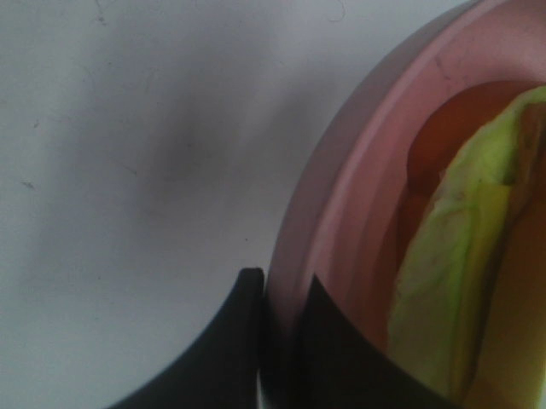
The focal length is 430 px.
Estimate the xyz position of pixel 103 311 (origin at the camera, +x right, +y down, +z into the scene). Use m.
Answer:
(-0.082, 0.060, 0.209)

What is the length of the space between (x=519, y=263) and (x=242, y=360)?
89 mm

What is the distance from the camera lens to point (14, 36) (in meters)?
0.18

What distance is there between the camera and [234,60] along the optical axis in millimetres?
231

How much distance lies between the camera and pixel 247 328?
0.276 ft

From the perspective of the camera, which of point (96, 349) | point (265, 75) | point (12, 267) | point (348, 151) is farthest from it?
point (265, 75)

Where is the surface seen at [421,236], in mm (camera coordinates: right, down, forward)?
(44, 15, 127)

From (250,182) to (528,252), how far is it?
150 mm

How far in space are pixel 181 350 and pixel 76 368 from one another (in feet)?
0.17

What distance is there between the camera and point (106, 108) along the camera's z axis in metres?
0.20

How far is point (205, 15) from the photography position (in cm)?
22.1

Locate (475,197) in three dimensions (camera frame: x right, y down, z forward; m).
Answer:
(0.059, 0.003, 0.125)

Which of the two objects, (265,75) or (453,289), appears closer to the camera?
(453,289)

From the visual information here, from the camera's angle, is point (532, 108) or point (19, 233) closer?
point (532, 108)

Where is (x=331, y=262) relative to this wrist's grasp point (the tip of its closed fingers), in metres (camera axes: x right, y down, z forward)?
(0.017, -0.009, 0.007)

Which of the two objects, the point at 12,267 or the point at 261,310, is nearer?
the point at 261,310

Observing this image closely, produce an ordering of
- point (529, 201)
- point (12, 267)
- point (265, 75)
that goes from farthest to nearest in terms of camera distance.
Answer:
point (265, 75) > point (12, 267) > point (529, 201)

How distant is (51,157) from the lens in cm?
19.2

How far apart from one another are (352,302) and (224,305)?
54 millimetres

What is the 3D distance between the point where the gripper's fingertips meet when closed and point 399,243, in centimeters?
4.4

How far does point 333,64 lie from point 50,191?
0.17m

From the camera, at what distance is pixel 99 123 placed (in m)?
0.20

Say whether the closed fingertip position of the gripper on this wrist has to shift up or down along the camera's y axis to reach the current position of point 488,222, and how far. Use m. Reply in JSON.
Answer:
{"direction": "up", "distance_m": 0.021}

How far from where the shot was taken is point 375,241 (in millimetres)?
133

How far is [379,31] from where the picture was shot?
0.28 metres

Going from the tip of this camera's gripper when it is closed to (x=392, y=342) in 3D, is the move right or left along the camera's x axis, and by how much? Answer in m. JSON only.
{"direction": "right", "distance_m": 0.036}

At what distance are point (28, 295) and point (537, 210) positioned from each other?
0.20 meters
